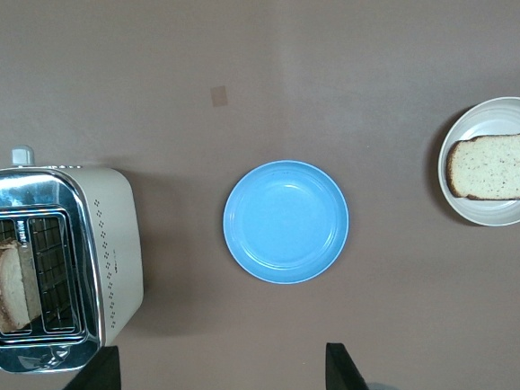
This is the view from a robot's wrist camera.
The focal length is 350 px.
<question>If the robot kept only the right half of the image, would the toaster still be visible?</question>
<answer>No</answer>
<question>Which side of the toaster do I put my fingers on to slide it closer to the gripper, left or right, in the camera view?</question>
<answer>Left</answer>
